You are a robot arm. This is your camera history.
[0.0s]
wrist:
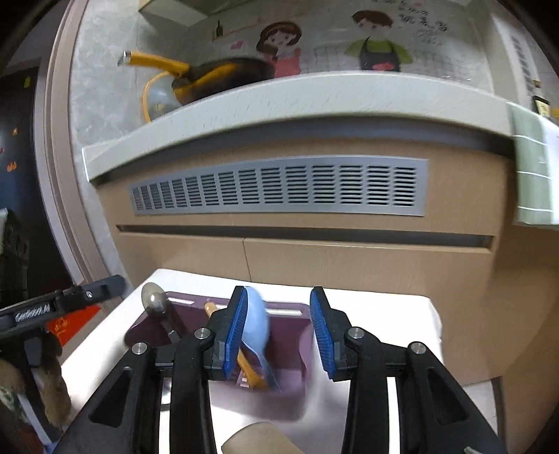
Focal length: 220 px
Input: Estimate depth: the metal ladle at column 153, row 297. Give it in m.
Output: 0.204 meters
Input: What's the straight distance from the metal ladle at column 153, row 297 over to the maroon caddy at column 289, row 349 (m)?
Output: 0.158 meters
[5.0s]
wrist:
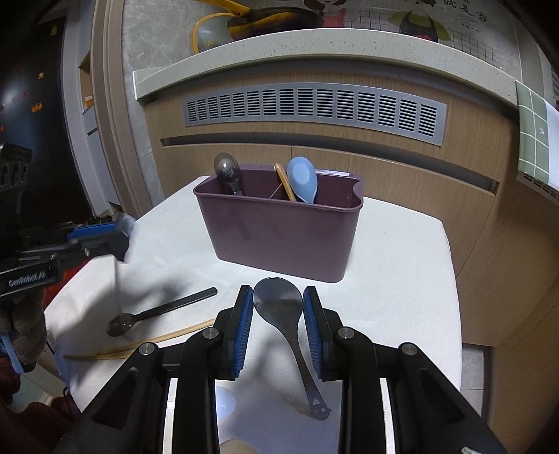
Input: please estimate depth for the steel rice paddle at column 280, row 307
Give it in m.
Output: 0.119 meters
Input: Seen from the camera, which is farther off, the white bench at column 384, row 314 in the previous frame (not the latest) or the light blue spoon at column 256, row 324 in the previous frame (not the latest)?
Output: The white bench
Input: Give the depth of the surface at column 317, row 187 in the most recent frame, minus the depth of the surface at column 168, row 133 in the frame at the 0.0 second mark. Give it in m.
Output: -0.049 meters
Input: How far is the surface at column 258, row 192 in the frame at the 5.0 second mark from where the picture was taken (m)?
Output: 0.286 meters
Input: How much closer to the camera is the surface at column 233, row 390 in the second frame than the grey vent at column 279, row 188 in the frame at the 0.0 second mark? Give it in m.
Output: 0.152 meters
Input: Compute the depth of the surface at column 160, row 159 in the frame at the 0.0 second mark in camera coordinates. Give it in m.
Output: 0.352 meters
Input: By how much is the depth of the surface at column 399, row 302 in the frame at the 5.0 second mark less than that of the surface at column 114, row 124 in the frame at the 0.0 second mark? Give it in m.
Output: 0.264 meters
